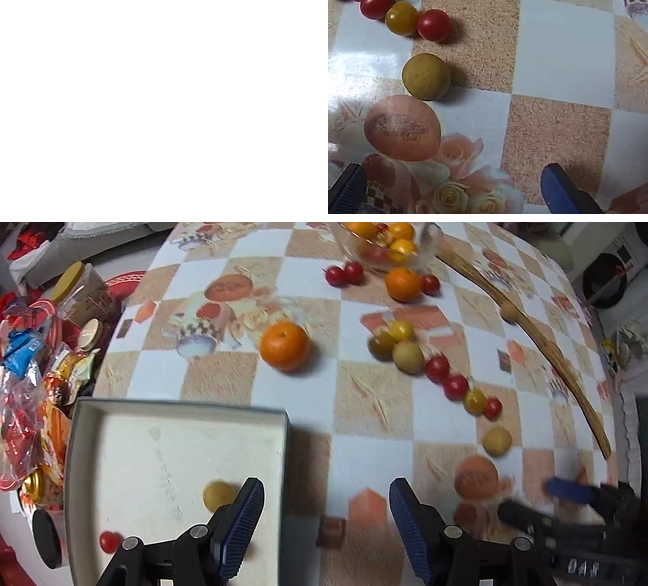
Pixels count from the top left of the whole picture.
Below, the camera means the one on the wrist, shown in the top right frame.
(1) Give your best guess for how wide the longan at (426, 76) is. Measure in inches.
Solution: 1.1 in.
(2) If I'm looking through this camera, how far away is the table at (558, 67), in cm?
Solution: 13.7 cm.
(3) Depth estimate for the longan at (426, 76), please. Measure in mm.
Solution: 129 mm.
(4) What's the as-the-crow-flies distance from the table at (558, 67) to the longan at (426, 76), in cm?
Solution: 7.8 cm.
